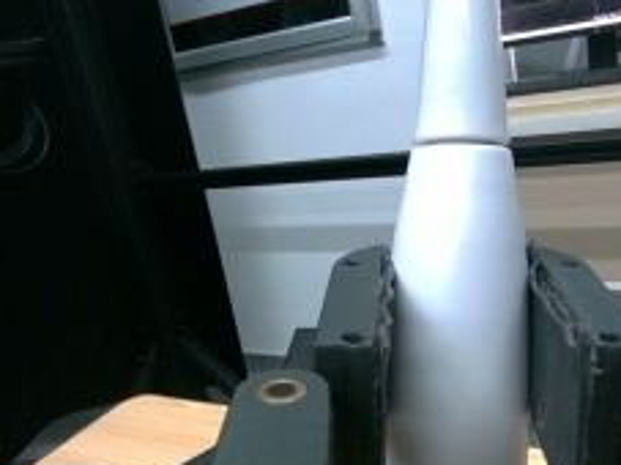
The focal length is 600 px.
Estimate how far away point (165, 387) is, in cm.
152.2
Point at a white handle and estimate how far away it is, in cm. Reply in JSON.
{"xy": [458, 340], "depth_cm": 9.5}
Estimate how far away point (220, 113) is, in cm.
160.5
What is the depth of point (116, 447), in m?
0.528
